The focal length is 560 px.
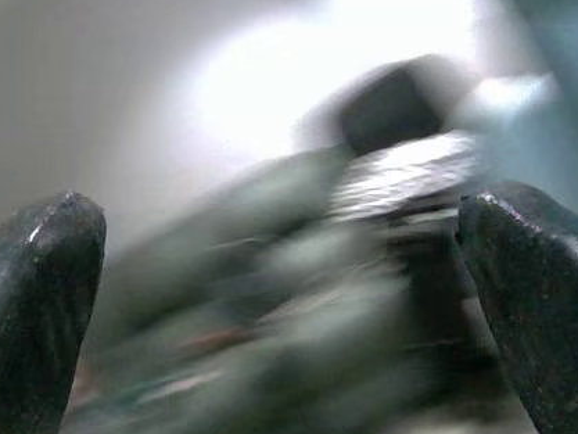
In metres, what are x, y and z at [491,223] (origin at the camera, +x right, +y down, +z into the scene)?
(0.032, 0.001, 0.092)

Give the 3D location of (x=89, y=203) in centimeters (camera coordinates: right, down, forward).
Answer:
(-3.4, -0.2, 9.2)

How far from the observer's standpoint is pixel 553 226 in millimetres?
78

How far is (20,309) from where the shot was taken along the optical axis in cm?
6.5

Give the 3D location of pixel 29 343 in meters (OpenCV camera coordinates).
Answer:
(-0.032, 0.016, 0.068)

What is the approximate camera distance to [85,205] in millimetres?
89

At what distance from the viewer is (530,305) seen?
0.081m

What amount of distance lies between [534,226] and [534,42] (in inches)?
38.87

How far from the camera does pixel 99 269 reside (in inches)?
3.84

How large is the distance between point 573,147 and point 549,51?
6.66 inches

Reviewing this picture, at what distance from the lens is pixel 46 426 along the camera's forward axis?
76mm

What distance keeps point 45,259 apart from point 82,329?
2.2 cm

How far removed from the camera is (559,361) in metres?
0.076

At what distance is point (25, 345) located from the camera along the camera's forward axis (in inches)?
2.63

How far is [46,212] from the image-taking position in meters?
0.079
